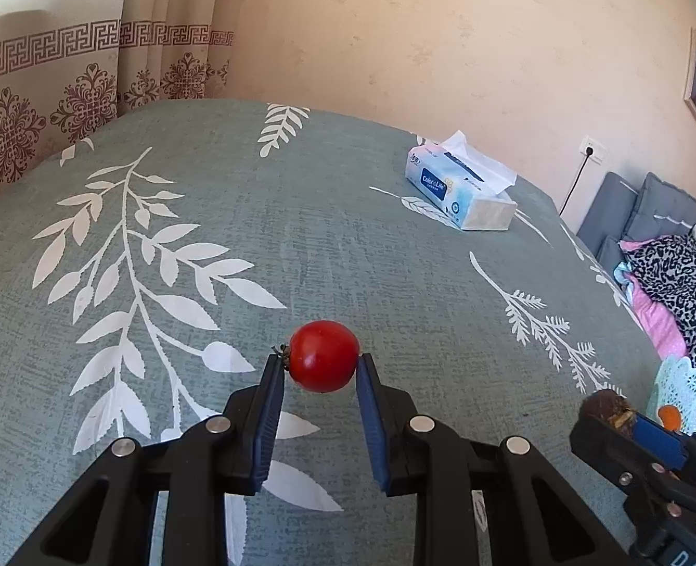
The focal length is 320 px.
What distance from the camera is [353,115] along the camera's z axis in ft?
3.24

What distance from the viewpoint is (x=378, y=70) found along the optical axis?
89.1cm

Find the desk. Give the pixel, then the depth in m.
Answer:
[271,230], 0.243 m

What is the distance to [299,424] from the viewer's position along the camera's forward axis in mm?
143

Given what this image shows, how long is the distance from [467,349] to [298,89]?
39.86 inches

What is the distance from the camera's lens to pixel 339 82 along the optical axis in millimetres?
910

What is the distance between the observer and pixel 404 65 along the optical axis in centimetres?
88.0

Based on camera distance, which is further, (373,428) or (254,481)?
(373,428)

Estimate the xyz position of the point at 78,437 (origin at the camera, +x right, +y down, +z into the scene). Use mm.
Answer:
(-121, 72, 95)

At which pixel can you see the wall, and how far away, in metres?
(427, 16), 0.764 metres

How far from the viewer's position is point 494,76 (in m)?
0.90

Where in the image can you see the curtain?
(11, 110)

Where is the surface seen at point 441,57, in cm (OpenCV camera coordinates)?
(33.7, -76.2, 85.9)

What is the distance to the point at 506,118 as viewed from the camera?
39.39 inches

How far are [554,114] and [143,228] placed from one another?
142.4 centimetres

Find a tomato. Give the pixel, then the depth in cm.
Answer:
[323, 356], 11.3 cm

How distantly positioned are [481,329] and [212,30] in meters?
1.05

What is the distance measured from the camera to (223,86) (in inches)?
33.03

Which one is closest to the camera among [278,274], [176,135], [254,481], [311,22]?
[254,481]

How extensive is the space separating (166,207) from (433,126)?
1.05 metres

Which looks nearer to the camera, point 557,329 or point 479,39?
point 557,329

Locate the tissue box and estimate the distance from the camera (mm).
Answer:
[461, 188], 316 mm
